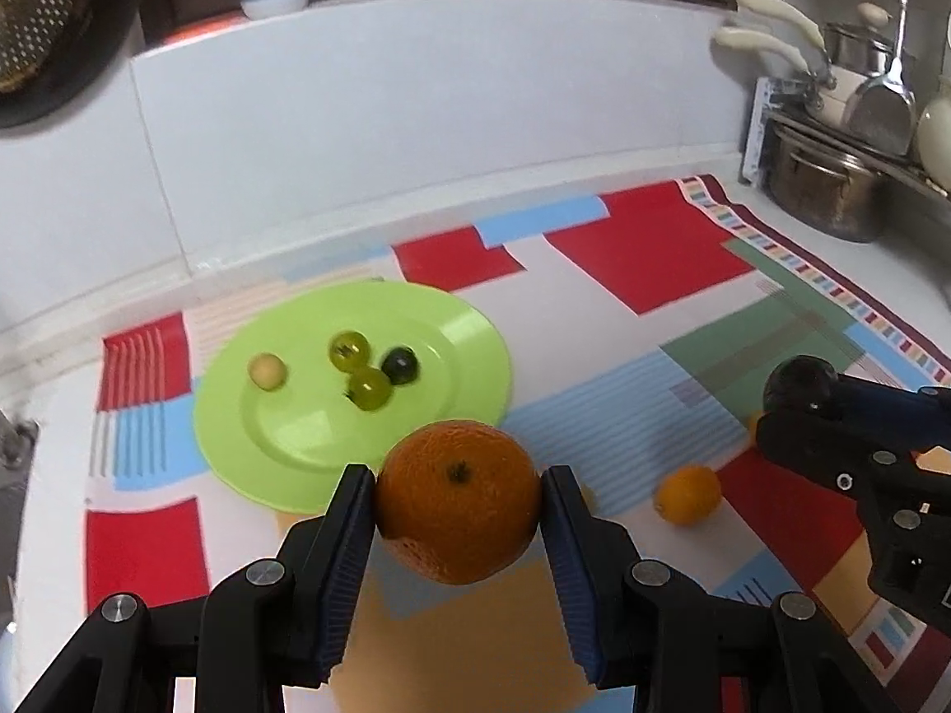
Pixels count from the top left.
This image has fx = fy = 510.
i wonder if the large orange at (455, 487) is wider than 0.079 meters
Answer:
No.
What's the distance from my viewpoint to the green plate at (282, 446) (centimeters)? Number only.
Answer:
30.3
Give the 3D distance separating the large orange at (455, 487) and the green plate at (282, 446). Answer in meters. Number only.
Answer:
0.234
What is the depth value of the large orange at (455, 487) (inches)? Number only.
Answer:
3.9
